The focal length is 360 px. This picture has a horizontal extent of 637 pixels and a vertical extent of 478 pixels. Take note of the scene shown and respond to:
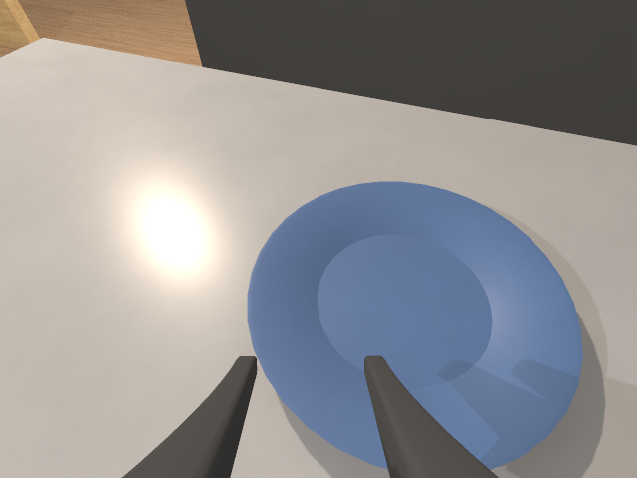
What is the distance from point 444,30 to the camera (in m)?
0.544

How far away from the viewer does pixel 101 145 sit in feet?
0.992

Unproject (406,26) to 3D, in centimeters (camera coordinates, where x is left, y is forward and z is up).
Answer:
(-13.8, 55.9, 33.4)

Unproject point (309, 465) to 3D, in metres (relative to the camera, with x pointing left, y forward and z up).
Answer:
(0.004, 0.152, -0.097)

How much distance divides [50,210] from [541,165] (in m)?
0.366

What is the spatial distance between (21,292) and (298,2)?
590 millimetres

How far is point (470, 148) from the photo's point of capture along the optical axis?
0.955 feet

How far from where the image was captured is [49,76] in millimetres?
386

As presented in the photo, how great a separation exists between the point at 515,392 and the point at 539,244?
0.108 m

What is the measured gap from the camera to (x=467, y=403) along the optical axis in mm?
158

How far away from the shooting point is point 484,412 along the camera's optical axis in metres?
0.154

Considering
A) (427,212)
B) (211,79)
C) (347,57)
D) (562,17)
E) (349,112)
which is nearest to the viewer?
(427,212)

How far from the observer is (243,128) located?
31.5 centimetres

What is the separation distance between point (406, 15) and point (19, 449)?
0.645 m

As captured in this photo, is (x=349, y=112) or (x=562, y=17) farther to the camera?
(x=562, y=17)

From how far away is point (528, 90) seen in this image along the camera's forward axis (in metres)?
0.560

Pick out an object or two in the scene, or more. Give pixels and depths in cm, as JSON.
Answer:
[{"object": "plate", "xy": [418, 312], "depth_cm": 19.3}]

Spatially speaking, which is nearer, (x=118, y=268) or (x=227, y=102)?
(x=118, y=268)
